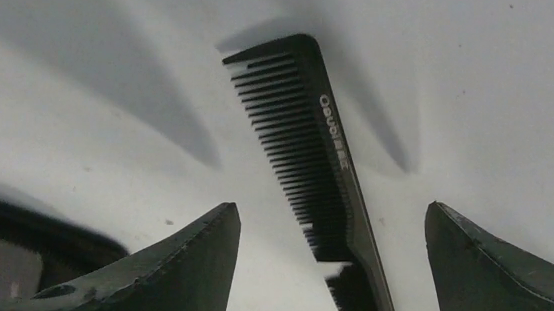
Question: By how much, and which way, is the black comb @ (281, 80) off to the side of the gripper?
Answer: left by 1.5 cm

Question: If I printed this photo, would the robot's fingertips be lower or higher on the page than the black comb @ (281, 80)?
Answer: lower

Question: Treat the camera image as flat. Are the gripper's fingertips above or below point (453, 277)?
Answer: above

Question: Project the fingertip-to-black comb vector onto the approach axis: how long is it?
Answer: 2.1 cm

